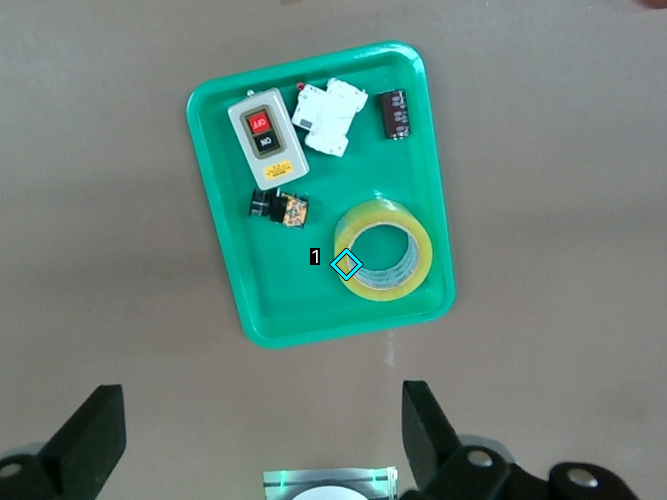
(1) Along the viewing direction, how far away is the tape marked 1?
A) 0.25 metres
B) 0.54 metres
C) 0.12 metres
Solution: B
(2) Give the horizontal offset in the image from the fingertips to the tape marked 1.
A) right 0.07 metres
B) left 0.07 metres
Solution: A
